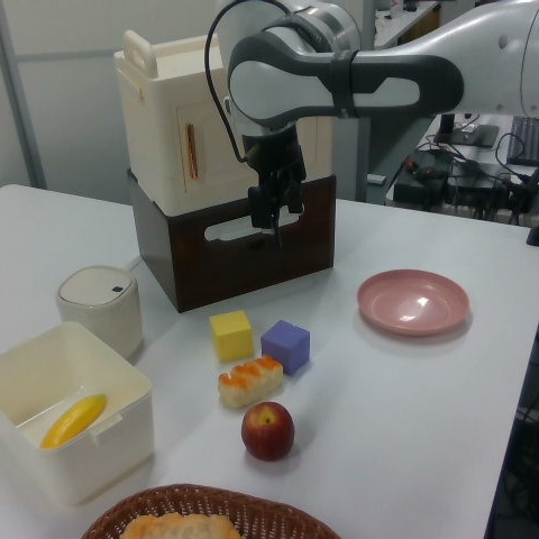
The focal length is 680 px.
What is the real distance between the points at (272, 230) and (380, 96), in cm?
31.8
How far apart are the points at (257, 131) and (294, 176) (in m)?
0.12
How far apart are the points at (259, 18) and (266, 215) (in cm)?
25.4
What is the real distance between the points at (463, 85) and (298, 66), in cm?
16.5
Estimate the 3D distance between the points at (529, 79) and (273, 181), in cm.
38.1
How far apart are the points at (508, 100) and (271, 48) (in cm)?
24.3
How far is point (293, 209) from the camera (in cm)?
105.3
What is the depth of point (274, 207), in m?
0.96
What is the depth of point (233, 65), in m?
0.76
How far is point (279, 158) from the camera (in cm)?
92.3
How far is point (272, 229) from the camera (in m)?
0.96
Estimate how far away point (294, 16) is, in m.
0.79
